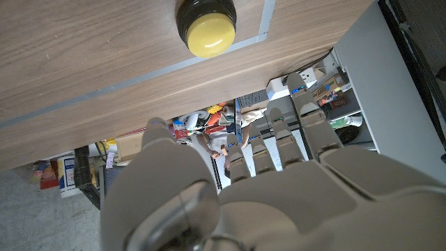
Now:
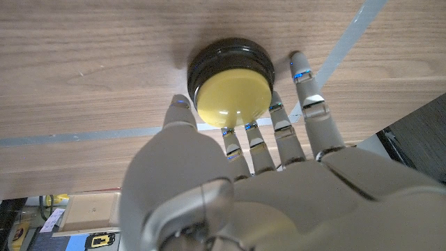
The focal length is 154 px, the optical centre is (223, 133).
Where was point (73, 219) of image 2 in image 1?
[125, 153]
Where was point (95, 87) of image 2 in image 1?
[118, 48]
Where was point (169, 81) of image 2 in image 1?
[162, 31]
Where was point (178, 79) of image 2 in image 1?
[169, 28]
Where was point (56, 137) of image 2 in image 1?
[101, 90]
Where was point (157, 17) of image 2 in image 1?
out of view
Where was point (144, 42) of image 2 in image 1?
[140, 9]
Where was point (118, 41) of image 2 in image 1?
[125, 13]
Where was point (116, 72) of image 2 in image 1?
[128, 34]
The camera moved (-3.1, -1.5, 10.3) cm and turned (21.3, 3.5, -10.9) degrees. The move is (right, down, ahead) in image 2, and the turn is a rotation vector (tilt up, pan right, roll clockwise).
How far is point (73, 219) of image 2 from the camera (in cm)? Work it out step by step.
Same point in image 1: (125, 153)
Lens distortion: small, but non-square pixels can throw off triangulation
Depth ≈ 45.8 cm
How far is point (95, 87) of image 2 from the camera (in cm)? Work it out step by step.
Same point in image 1: (118, 48)
Lens distortion: small, but non-square pixels can throw off triangulation
Depth ≈ 14.9 cm
